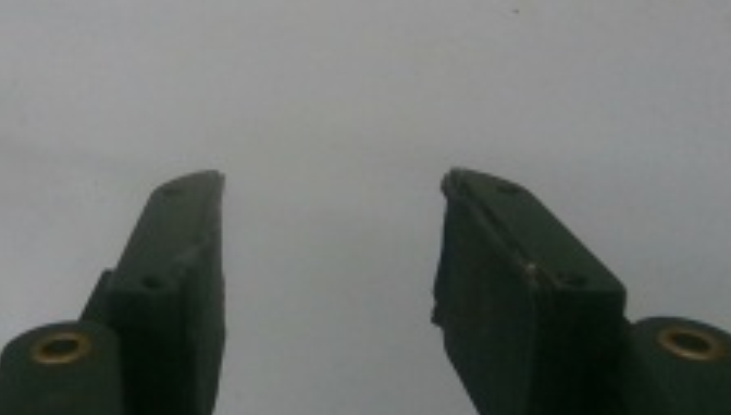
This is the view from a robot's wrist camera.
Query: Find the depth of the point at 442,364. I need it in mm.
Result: 173
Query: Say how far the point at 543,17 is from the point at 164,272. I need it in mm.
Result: 195
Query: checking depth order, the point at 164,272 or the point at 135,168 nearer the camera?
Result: point at 164,272
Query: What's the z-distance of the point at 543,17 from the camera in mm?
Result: 239
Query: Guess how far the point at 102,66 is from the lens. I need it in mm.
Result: 241
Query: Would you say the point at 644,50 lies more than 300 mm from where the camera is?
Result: nope
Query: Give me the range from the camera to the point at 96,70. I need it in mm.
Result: 241
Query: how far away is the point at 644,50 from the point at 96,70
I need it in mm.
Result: 180
